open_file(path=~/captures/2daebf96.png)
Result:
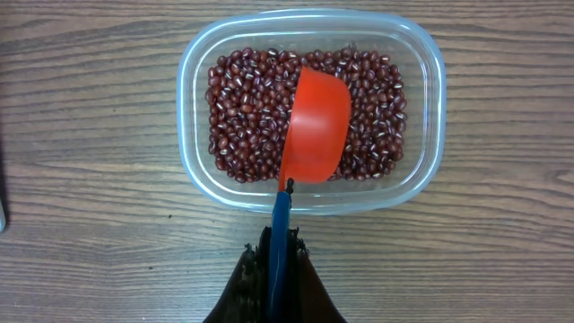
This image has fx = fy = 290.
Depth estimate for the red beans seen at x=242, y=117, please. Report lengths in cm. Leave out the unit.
20.2
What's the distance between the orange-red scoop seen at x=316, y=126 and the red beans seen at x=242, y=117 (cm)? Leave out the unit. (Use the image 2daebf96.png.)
7.5
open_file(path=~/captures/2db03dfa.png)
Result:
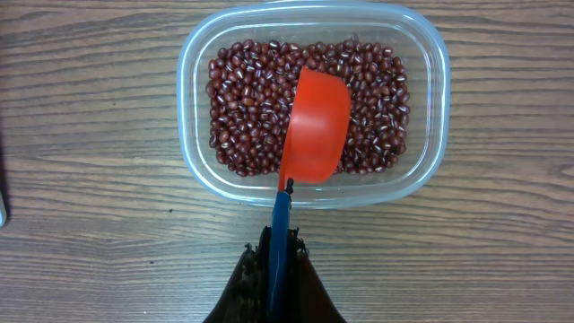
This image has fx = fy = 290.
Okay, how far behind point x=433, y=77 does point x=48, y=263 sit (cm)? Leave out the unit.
8.7
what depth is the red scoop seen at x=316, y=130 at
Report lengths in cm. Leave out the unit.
13.6
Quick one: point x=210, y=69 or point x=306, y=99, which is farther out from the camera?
point x=210, y=69
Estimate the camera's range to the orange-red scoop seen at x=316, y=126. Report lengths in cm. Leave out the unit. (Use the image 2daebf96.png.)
14.2
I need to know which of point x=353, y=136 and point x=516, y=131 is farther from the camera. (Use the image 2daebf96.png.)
point x=516, y=131
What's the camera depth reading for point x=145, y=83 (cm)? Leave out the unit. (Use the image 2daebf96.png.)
24.2
